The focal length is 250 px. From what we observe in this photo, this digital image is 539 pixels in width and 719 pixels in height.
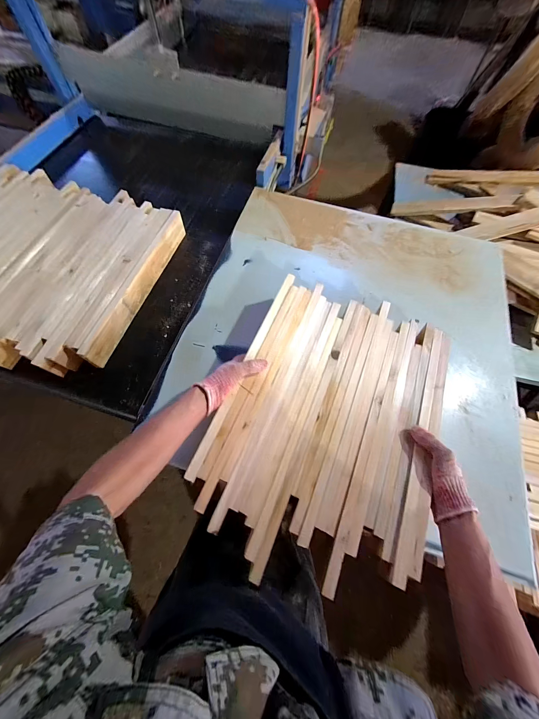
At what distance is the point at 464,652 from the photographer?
33.5 centimetres

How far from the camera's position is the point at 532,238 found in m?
0.957

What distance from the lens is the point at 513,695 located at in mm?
265

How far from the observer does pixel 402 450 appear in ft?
1.529

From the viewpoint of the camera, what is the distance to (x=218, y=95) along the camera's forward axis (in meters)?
0.993

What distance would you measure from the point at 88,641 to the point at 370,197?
8.524 feet

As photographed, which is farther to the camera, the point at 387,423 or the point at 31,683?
the point at 387,423

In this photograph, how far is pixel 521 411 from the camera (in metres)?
0.769

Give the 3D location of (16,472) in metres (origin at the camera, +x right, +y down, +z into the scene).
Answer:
(-1.362, 0.610, 1.356)

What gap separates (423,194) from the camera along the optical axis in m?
1.317

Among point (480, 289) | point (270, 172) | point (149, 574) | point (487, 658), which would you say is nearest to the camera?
point (487, 658)

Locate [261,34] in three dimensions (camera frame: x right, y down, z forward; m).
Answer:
(-0.041, -1.717, 1.332)

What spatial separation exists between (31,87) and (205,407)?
2.726 m

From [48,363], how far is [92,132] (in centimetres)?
103.7

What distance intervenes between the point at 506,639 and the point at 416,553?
4.35 inches

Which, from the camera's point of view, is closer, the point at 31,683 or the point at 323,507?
the point at 31,683

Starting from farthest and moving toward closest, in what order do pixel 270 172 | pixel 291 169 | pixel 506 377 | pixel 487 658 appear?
1. pixel 291 169
2. pixel 270 172
3. pixel 506 377
4. pixel 487 658

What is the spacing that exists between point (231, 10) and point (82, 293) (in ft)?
5.917

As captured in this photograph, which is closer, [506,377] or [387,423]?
[387,423]

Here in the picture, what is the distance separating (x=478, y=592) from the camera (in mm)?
343

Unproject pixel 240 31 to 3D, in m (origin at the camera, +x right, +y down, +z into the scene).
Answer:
(-0.157, -1.766, 1.357)

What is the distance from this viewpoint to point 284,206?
0.833 metres

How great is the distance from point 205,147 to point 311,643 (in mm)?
1445
